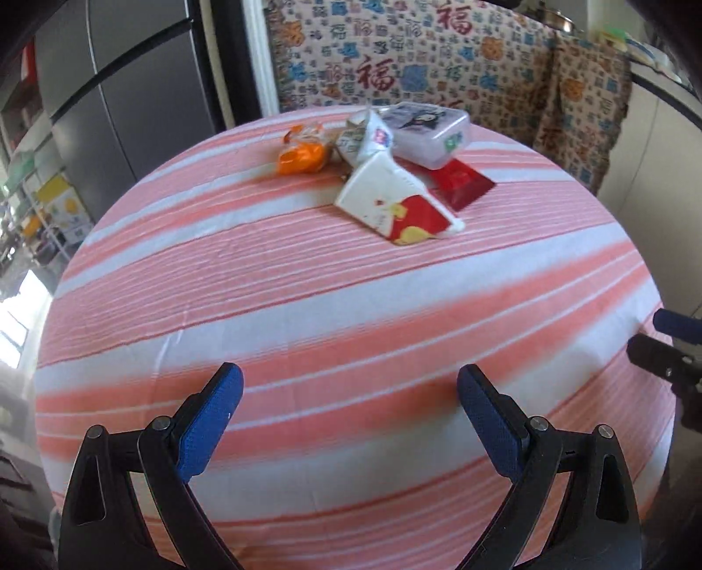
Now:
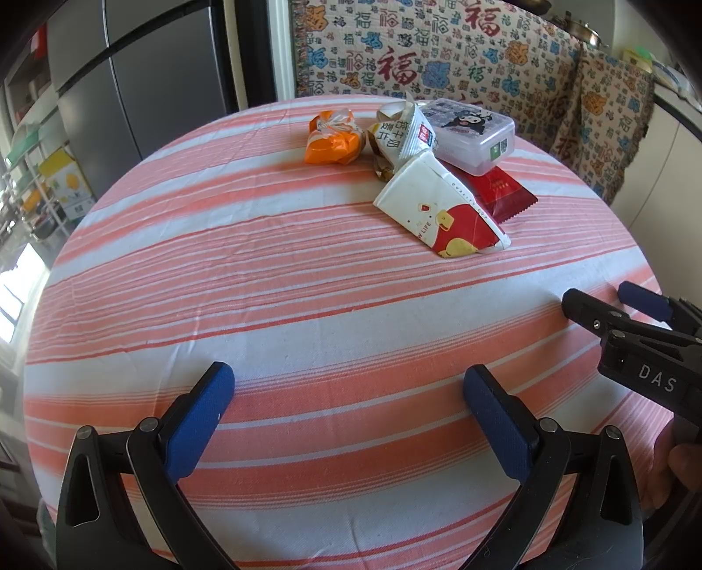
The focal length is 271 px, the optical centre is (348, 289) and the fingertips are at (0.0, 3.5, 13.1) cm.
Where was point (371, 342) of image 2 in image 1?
[328, 321]
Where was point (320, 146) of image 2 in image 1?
[289, 158]
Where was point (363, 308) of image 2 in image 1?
[322, 293]
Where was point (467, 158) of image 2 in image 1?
[424, 153]
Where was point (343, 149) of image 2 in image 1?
[308, 159]
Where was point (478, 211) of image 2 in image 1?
[428, 200]
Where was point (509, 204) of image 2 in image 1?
[468, 192]
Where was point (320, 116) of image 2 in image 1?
[292, 131]
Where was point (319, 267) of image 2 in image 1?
[286, 262]
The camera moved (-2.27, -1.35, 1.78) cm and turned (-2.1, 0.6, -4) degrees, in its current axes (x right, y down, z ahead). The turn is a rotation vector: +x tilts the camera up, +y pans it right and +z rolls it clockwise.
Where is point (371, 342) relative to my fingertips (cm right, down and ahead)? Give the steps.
Same point in image 1: (328, 321)
Lens distortion: small
With the camera's turn undone = (328, 321) rotated by (2.1, -0.6, 4) degrees = (323, 309)
Disparity in x = 323 - 371 = -48 px
Pixels from centre = 323 - 348 = -25 px
Depth = (focal length * move right - pixels from centre * move ahead) / disparity = (271 * (-2.27) - (-25) * 1.78) / (-48) = (-615.17 - (-44.5)) / (-48) = -570.67 / (-48) = 11.9 cm
Right of the camera = (x - centre x) * depth / focal length = (371 - 348) * 11.9 / 271 = 1.0 cm
Down from the camera = (y - centre y) * depth / focal length = (342 - 289) * 11.9 / 271 = 2.3 cm
Offset = (right, down, depth) - fingertips = (1.0, 2.3, 11.9) - (0.0, 3.5, 13.1) = (1.0, -1.2, -1.2) cm
Between the fingers? maybe
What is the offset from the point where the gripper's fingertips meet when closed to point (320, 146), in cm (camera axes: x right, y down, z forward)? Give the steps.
Same point in image 1: (289, 158)
Lens distortion: too large to triangulate
Estimated depth ≈ 17.9 cm
Right of the camera ≈ -2.0 cm
Down from the camera ≈ -10.5 cm
Offset = (right, down, depth) - fingertips = (-2.0, -10.5, 17.9) - (0.0, 3.5, 13.1) = (-2.0, -14.0, 4.8) cm
Between the fingers? no
